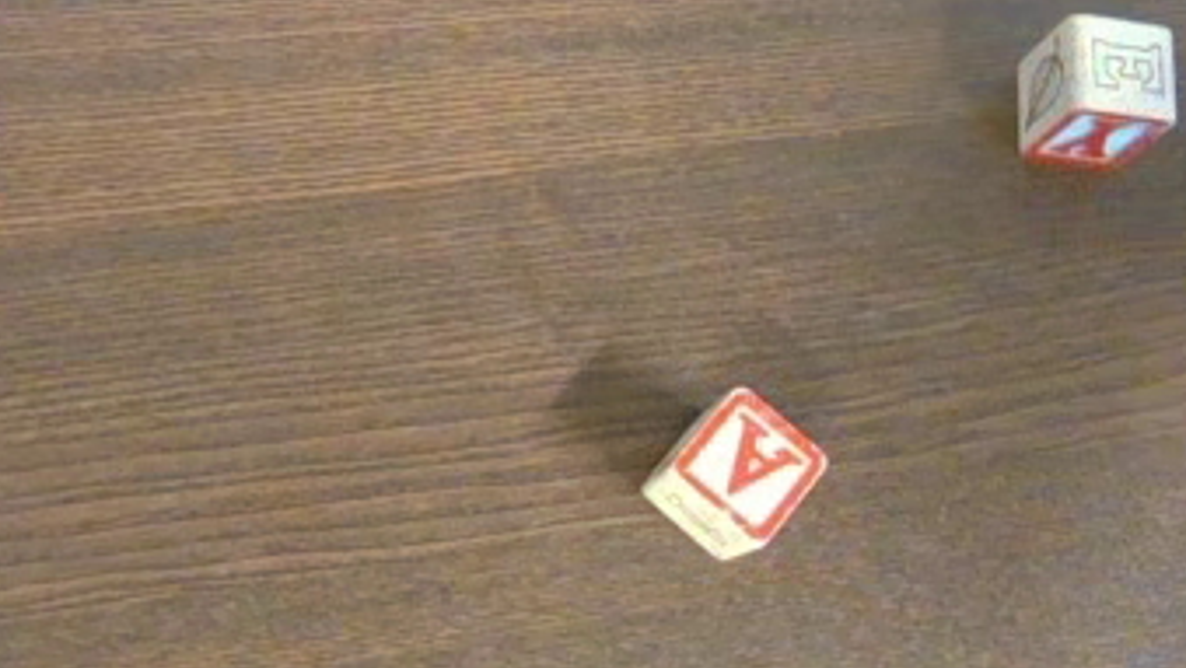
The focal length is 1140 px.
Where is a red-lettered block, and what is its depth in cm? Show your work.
Position in the image: (739, 470)
Endpoints: (687, 534), (785, 420)
Apparent size = sqrt((785 - 687)**2 + (534 - 420)**2) = 150 px
Physical size ~ 3.9 cm
Distance = focal length * physical size / apparent size = 1140 * 3.9 / 150 = 29.6 cm
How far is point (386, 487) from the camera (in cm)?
30.3
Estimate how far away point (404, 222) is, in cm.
32.1
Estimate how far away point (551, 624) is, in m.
0.298
